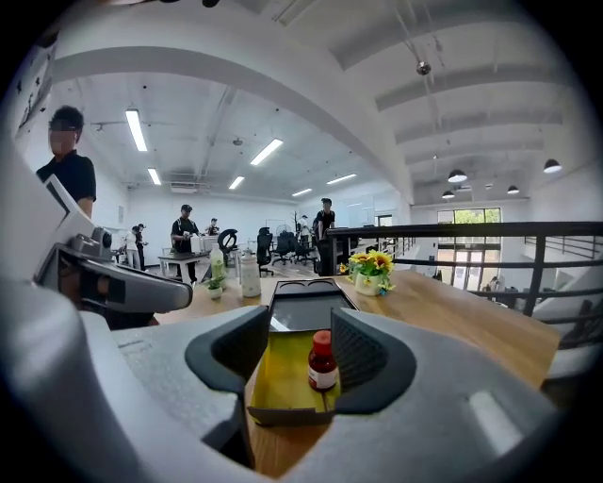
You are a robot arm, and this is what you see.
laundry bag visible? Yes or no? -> No.
Please tell me whether the small bottle located at x=321, y=363 or the spot at pixel x=261, y=145 is farther from the camera. -> The spot at pixel x=261, y=145.
What's the camera depth reading for the spot at pixel x=204, y=151? A rough figure will do. -> About 3.1 m.
